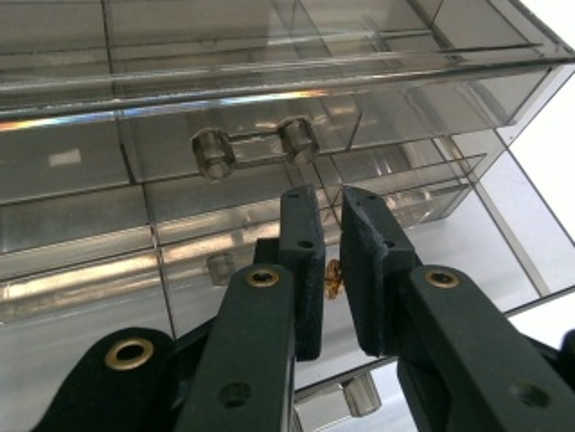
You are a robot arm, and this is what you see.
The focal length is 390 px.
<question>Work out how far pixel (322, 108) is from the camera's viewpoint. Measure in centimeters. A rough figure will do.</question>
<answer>About 12 cm.</answer>
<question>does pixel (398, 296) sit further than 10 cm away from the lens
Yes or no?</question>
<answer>No.</answer>
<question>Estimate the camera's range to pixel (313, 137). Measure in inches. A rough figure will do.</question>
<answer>About 5 in.</answer>
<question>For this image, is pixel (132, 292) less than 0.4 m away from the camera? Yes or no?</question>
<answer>Yes.</answer>
